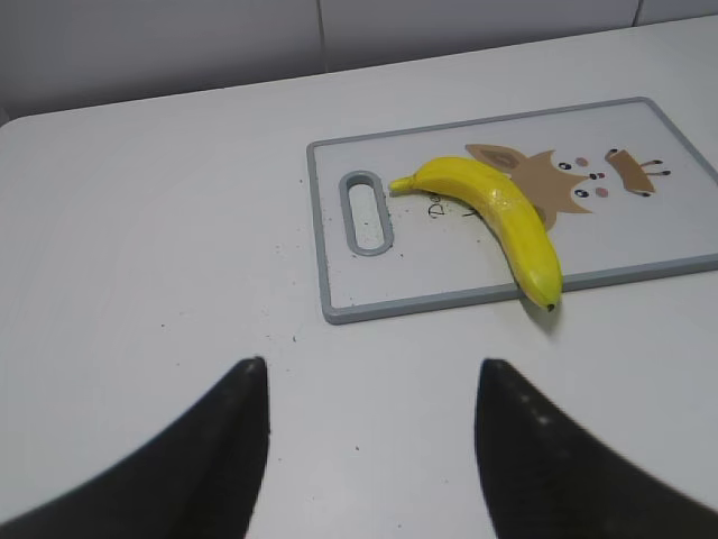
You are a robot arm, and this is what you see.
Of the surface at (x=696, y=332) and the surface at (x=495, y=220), the surface at (x=696, y=332) is lower.
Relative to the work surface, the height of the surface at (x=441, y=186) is 1.9 centimeters.
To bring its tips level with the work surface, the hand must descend 24.0 centimeters.
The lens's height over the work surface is 35.1 centimeters.
